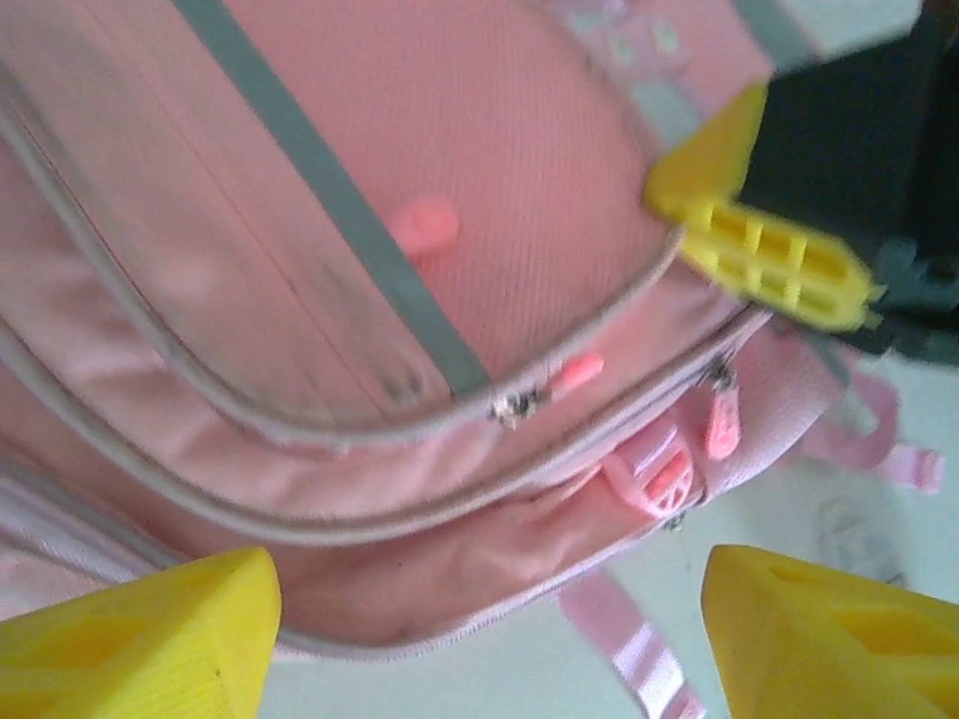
In gripper-forward terms, how far away is the pink backpack at (x=450, y=180) from the tips? Round it.
=> 4 inches
Which direction, up or down in its own view, must the hand go to point right at the pink backpack at (x=450, y=180)?
=> up
hmm, the pink backpack at (x=450, y=180)... left of my hand or right?
=> left
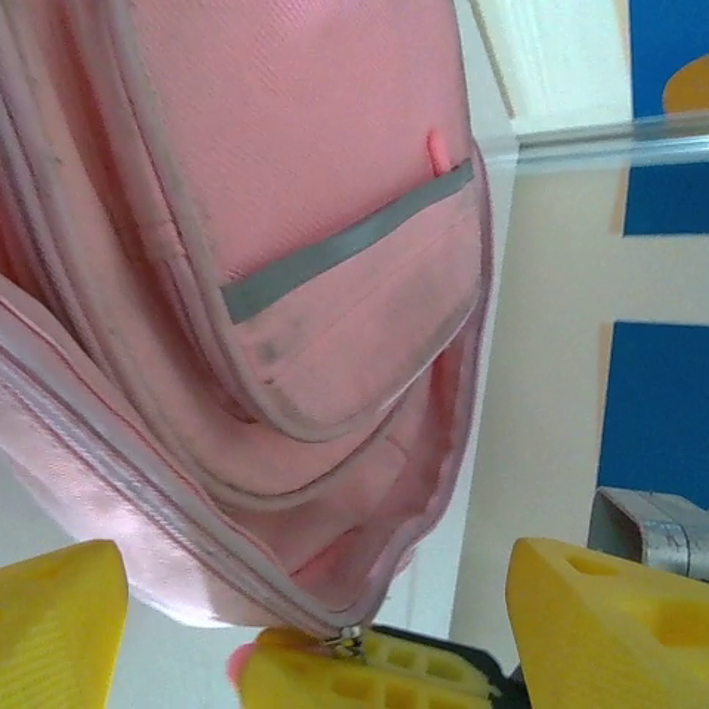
In gripper-forward terms, how far away is the pink backpack at (x=276, y=148) from the tips? Round it.
=> 4 inches
Which direction, up or down in its own view, must the hand go to point right at the pink backpack at (x=276, y=148)?
=> up
hmm, the pink backpack at (x=276, y=148)... left of my hand or right?
=> left
